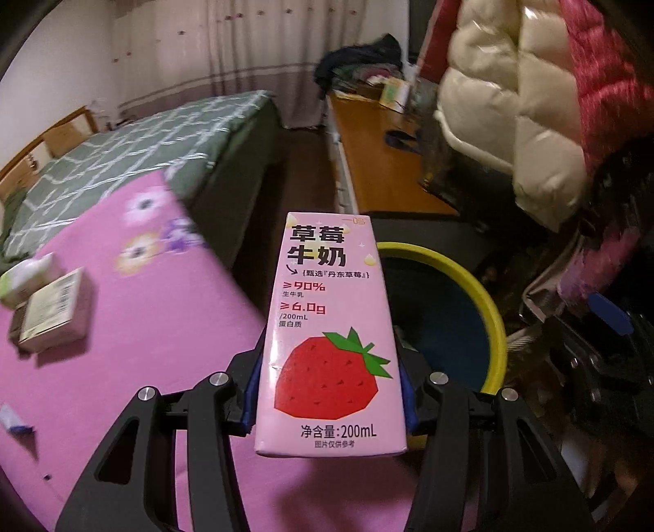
Along the camera's viewing axis, the green checked bed @ 143,151 is 92.9 centimeters out.
Along the camera's viewing axis, the pink strawberry milk carton @ 331,327 is 9.2 centimeters out.
Along the camera's viewing axis, the yellow-rimmed bin @ 490,310 is 23.7 centimeters out.
Along the camera's viewing axis, the white puffy coat @ 510,122 is 21.4 centimeters out.
Along the camera's viewing axis, point 387,270 is 31.6 centimeters out.
Along the camera's viewing axis, point 231,380 is 7.4 centimeters out.
